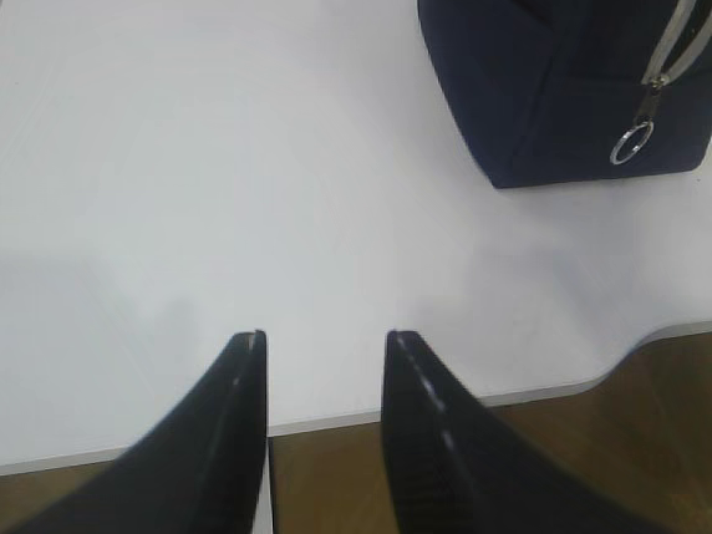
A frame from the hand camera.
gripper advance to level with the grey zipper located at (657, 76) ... 240 mm
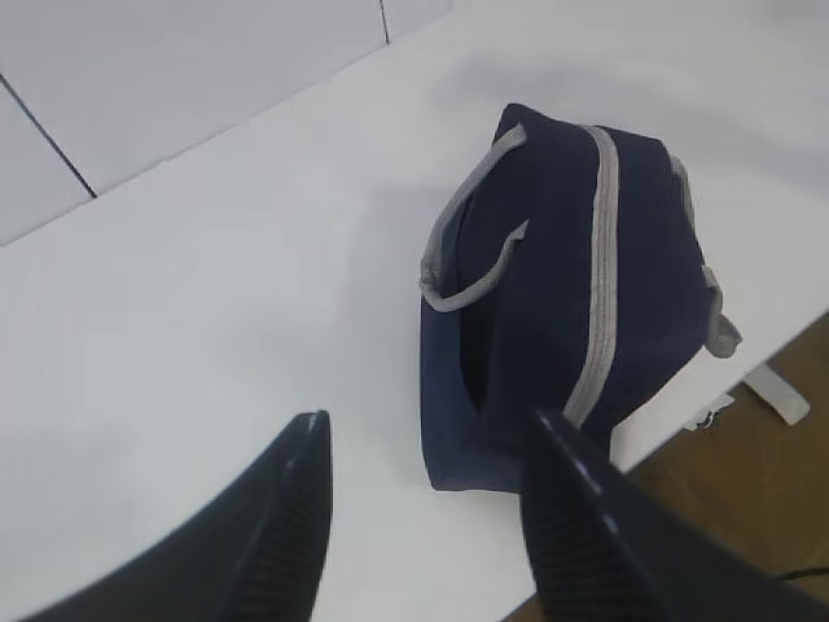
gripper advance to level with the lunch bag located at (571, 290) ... 228 mm
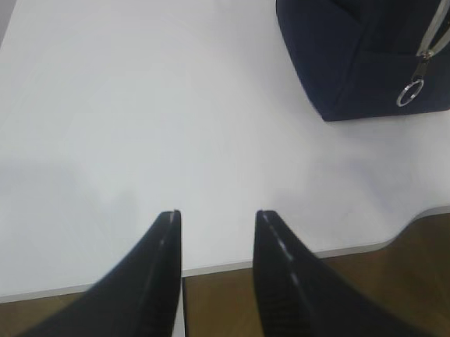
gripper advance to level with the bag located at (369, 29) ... 231 mm
